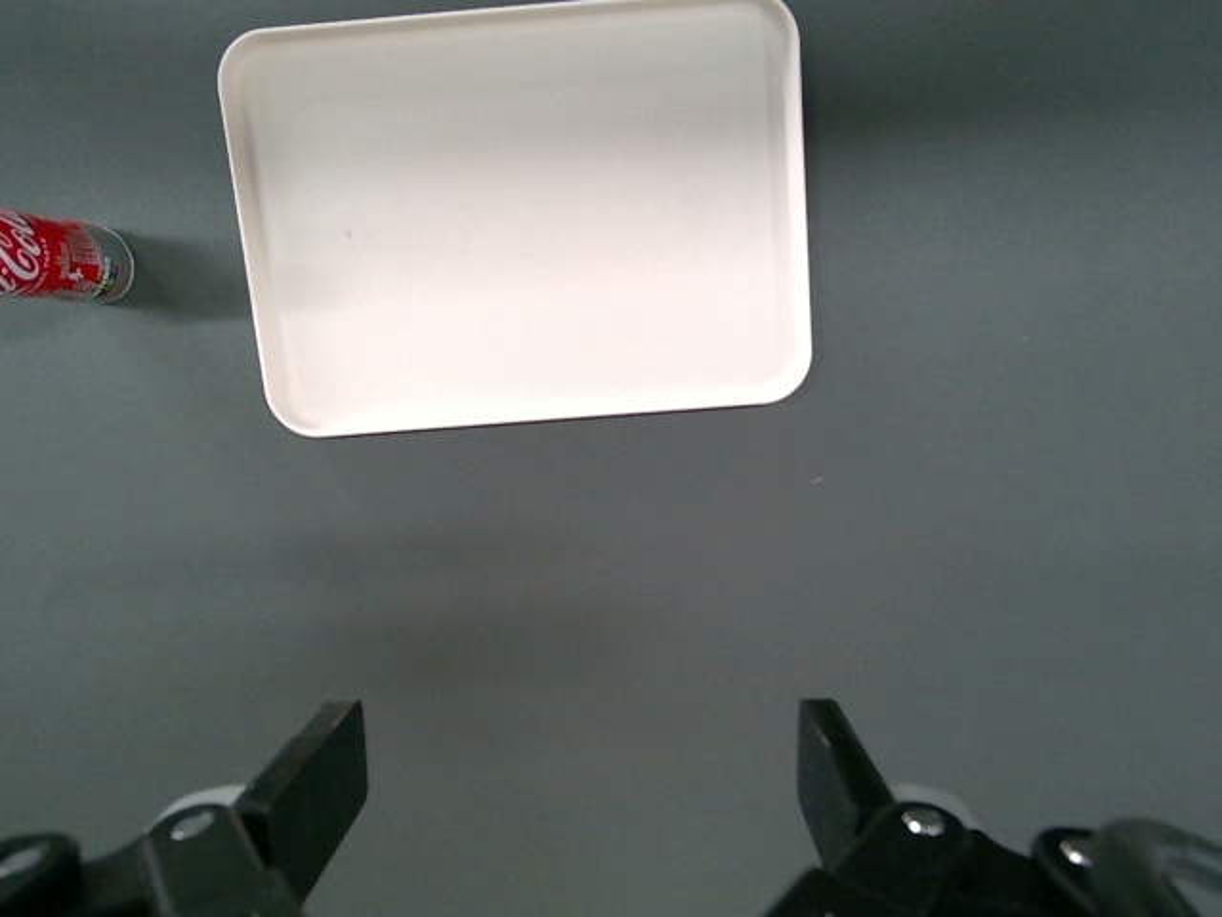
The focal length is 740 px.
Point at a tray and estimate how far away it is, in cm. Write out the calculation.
Position in the image: (516, 211)
Opposite edges: (241, 235), (804, 192)
Apparent span = √((804 − 241)² + (235 − 192)²) = 565 px
Physical span ≈ 38.3 cm
Distance = focal length × physical span ÷ apparent span = 740 × 38.3 ÷ 565 = 50.2 cm
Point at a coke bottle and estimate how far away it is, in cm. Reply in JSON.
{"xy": [63, 258], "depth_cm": 43.8}
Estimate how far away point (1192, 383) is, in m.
0.516
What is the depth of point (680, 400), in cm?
51.5
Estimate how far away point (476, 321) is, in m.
0.507
